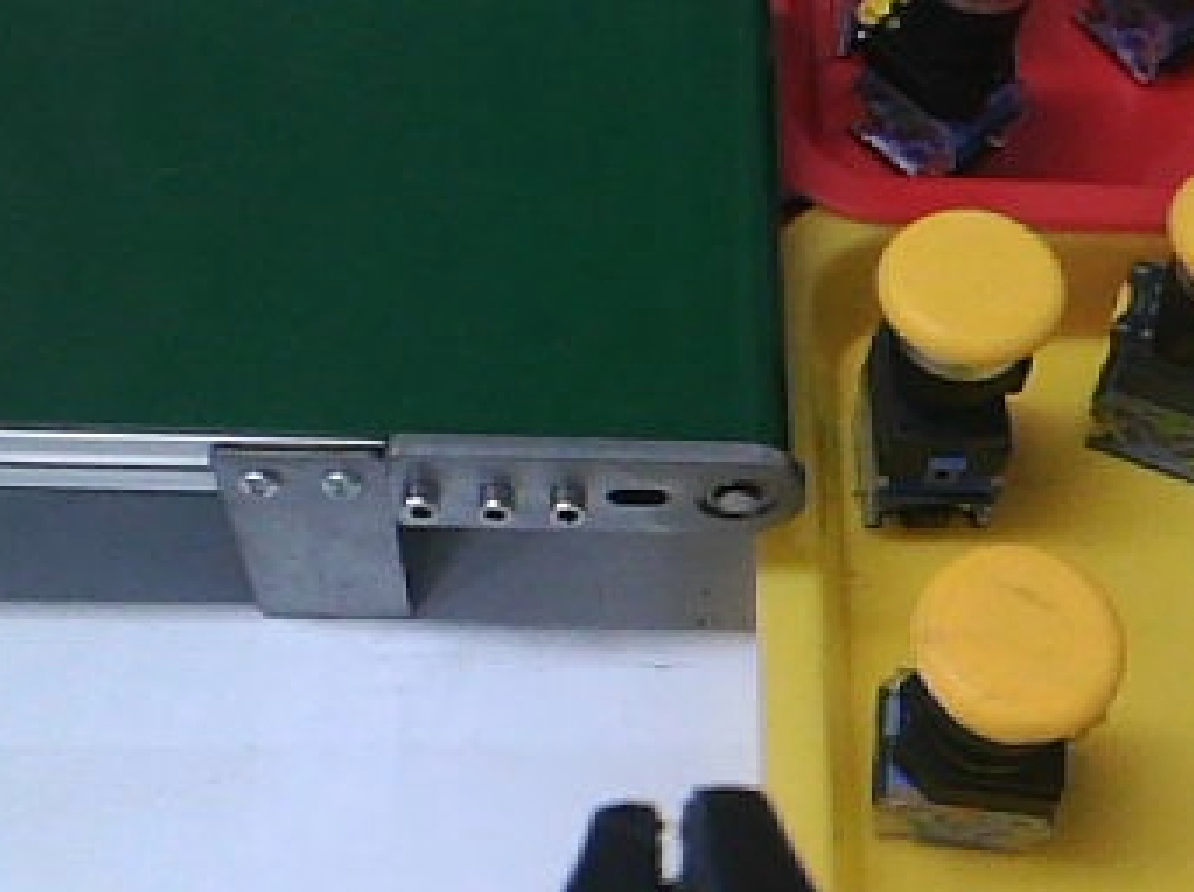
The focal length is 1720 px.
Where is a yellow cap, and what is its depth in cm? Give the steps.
Location: (1020, 641)
Edge pixels: (915, 645), (1122, 645)
Size in pixels = 1122 - 915 = 207 px
Real size ≈ 3.6 cm
Distance from the camera = focal length × real size / size in pixels = 1720 × 3.6 / 207 = 29.9 cm
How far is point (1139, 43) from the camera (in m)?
0.466
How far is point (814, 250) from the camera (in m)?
0.406
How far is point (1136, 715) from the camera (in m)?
0.377
